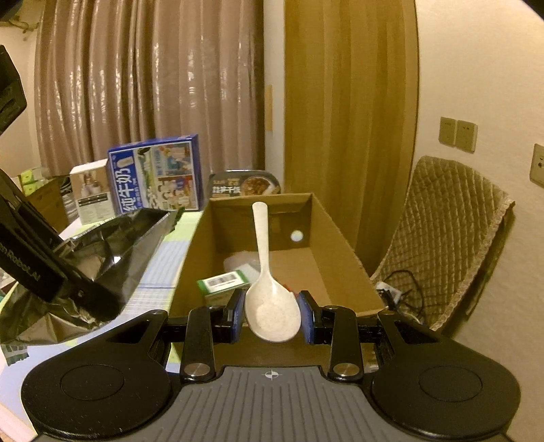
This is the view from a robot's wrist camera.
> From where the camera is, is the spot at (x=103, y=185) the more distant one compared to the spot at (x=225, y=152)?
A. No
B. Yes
A. No
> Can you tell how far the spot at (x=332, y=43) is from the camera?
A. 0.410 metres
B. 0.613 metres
B. 0.613 metres
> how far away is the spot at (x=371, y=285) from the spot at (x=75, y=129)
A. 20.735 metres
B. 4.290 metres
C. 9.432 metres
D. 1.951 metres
D. 1.951 metres
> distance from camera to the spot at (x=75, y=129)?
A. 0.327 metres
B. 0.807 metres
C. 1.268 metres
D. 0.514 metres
C. 1.268 metres
